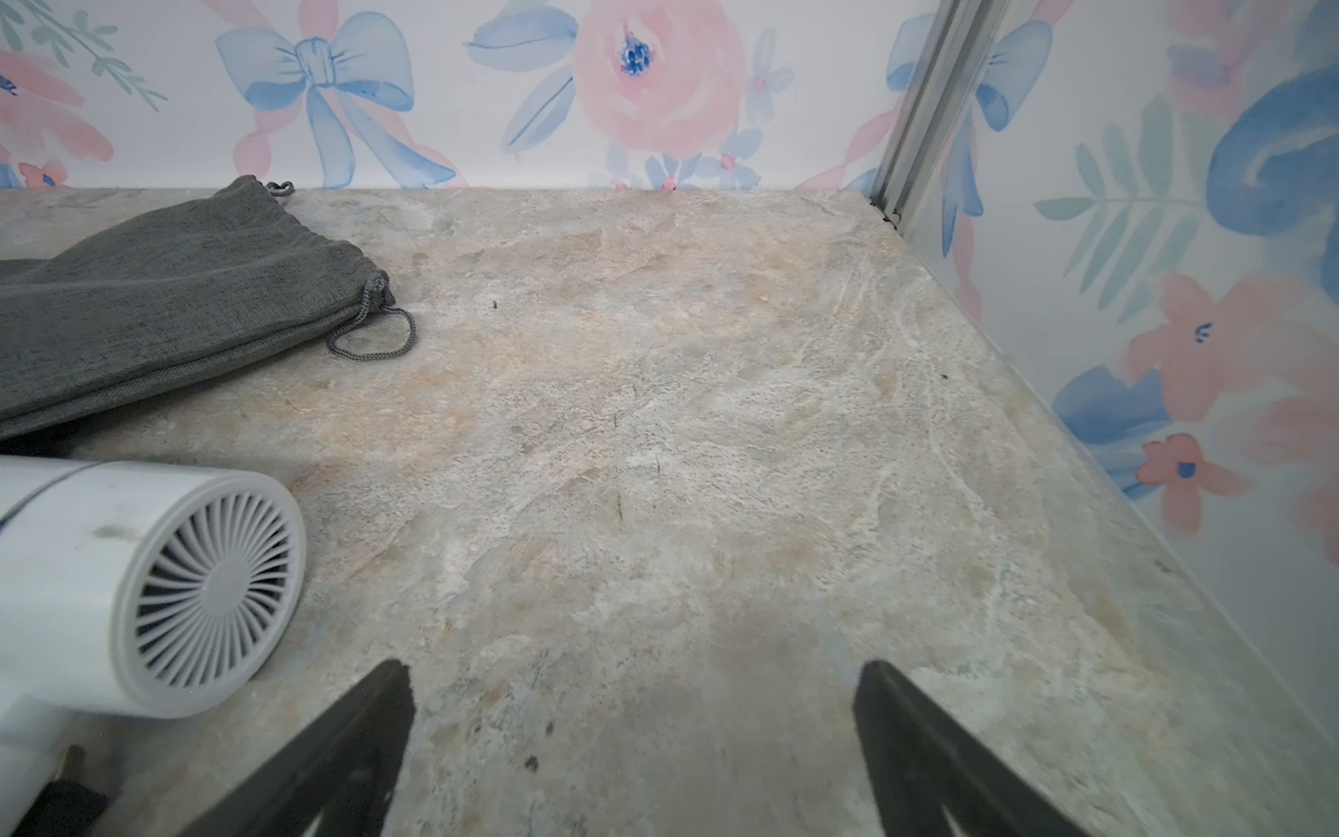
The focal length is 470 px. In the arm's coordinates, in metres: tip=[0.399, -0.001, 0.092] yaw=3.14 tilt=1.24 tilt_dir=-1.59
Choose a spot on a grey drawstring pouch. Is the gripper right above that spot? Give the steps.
Grey drawstring pouch: at (159, 298)
Going straight down, the gripper lands at: (633, 774)
Error right in the image ~ -0.270 m
Error up in the image ~ 0.197 m
Image right, in the arm's axes = (cos(yaw), sin(yaw)) = (cos(3.14), sin(3.14)) = (-1.000, 0.002)
Image up, in the arm's axes = (-sin(yaw), cos(yaw)) = (-0.002, -1.000)
Move = error right * image right + error up * image up = -0.270 * (-1.000, 0.002) + 0.197 * (-0.002, -1.000) = (0.270, -0.198) m
New position = tip + move = (0.399, -0.001) + (0.270, -0.198) = (0.669, -0.199) m
Length of the move = sqrt(0.270**2 + (-0.198)**2) = 0.335 m
Lined up (within 0.02 m)? 0.335 >= 0.02, so no
